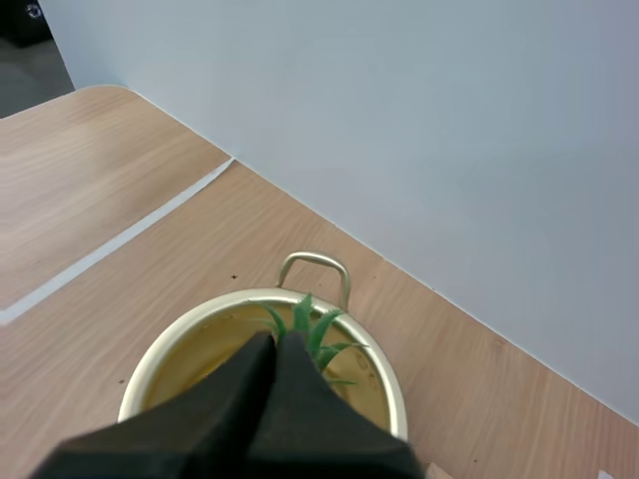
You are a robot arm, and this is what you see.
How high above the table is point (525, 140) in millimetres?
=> 179
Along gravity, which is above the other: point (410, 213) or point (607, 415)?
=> point (410, 213)
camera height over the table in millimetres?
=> 310
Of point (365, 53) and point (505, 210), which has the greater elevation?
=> point (365, 53)
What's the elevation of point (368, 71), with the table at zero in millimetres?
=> 172
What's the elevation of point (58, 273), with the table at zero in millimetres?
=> 0
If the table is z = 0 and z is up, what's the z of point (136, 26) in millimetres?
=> 97
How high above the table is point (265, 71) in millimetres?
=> 128
